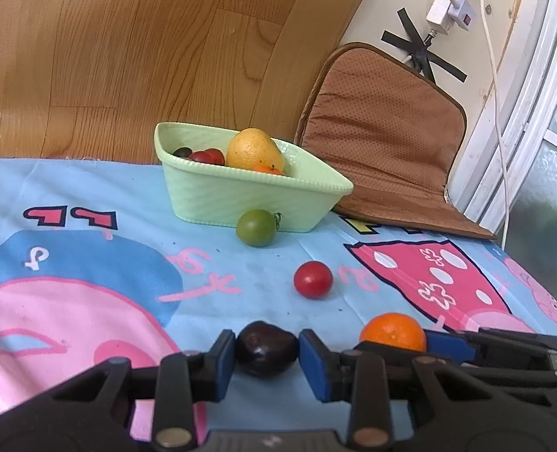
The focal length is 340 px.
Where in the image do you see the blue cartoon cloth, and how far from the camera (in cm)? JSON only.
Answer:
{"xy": [84, 230], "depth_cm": 20.6}

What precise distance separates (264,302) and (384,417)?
0.142 metres

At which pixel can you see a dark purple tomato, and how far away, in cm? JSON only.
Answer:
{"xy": [266, 353], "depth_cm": 13.4}

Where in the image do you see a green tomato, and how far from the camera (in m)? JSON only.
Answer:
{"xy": [255, 227], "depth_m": 0.245}

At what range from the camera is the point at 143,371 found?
0.289 ft

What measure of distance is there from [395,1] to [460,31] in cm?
16.3

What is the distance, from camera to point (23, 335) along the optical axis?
0.119 m

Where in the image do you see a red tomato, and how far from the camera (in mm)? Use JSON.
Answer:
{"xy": [311, 279], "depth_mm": 210}

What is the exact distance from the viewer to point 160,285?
0.184 metres

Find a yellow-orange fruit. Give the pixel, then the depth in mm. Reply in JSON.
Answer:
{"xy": [254, 150], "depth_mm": 337}

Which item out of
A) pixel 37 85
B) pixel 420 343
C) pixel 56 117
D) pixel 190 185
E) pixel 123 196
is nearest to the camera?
pixel 420 343

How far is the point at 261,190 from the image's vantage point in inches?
9.84

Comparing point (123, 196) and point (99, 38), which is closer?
point (123, 196)

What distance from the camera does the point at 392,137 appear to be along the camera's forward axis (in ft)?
1.687

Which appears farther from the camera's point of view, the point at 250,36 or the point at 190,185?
the point at 250,36

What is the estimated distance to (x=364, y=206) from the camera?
0.388 metres

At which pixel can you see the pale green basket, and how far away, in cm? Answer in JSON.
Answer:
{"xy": [219, 194], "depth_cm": 24.4}

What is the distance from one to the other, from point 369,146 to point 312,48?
0.612 feet

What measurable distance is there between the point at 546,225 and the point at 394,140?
0.358m

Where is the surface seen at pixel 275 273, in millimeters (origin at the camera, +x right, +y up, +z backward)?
(-2, -33, -230)

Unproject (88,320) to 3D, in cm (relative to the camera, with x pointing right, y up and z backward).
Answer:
(-9.6, -4.5, -14.3)

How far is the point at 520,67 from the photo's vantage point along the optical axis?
514 mm

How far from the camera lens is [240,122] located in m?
0.433
